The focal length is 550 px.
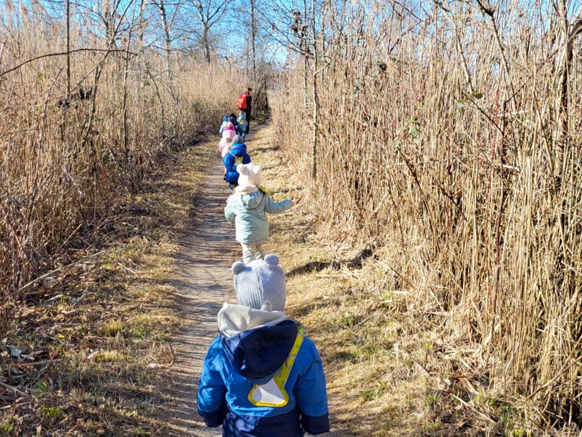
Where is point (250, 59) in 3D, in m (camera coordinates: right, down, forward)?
(-1.74, -6.94, 24.13)

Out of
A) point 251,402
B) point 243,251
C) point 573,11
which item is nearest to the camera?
point 251,402

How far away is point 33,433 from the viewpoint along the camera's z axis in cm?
268

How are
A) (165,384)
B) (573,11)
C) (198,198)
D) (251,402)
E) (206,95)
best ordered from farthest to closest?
(206,95)
(198,198)
(165,384)
(573,11)
(251,402)

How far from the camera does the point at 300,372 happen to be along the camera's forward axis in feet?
6.63

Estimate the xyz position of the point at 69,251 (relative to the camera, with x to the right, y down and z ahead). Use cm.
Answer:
(-212, 31, 542)

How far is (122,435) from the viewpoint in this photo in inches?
113

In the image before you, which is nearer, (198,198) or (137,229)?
(137,229)

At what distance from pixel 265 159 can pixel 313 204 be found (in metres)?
5.35

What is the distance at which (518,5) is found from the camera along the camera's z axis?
3043 millimetres

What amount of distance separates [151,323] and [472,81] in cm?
286

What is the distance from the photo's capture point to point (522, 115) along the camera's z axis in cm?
282

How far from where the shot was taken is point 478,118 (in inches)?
132

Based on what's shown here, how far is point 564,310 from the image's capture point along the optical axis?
2619 millimetres

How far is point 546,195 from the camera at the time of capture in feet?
8.74

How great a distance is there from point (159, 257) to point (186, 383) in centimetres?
240

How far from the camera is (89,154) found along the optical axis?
246 inches

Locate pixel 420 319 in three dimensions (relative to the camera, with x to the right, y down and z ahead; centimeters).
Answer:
(93, 72, 389)

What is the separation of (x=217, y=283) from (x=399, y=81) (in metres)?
2.53

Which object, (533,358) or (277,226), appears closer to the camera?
(533,358)

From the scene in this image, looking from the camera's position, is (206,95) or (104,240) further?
(206,95)

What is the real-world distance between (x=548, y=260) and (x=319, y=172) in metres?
4.73

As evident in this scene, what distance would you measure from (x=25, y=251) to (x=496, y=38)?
330cm
